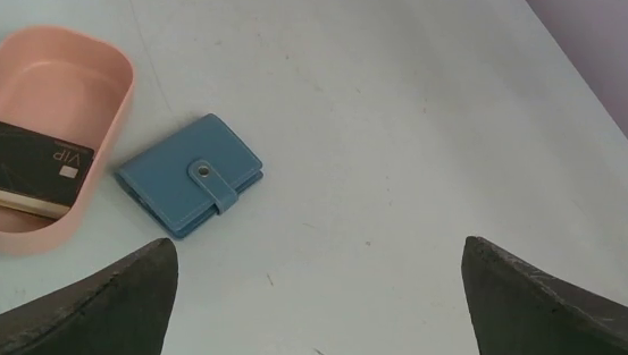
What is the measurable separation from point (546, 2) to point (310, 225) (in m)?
0.72

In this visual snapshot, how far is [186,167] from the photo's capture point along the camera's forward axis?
40.5 cm

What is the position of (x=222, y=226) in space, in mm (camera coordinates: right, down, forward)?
(-77, 41, 409)

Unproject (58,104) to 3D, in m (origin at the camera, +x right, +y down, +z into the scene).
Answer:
(-0.213, -0.060, 0.411)

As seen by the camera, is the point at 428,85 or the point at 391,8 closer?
the point at 428,85

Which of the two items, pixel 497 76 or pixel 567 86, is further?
pixel 567 86

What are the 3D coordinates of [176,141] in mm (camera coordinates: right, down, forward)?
(-116, -30, 415)

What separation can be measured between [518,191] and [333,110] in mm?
239

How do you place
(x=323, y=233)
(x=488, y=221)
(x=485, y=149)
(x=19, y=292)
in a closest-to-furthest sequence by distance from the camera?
(x=19, y=292), (x=323, y=233), (x=488, y=221), (x=485, y=149)

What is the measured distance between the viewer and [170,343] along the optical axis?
0.35 m

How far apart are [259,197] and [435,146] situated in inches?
8.99

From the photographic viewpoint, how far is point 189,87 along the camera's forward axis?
47.3 centimetres

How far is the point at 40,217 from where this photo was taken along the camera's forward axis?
14.00 inches

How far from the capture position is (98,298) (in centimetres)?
9.7

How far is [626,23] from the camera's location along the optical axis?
2.554 ft

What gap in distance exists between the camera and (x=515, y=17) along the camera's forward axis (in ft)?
2.60

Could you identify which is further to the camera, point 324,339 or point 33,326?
point 324,339

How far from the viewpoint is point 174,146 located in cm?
41.1

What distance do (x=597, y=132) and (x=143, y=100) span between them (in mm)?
622

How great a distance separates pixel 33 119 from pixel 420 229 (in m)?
0.36

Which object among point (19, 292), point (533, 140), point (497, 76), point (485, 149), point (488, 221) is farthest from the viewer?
point (497, 76)

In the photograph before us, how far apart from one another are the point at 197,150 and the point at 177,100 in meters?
0.07

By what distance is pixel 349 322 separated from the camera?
1.325 feet
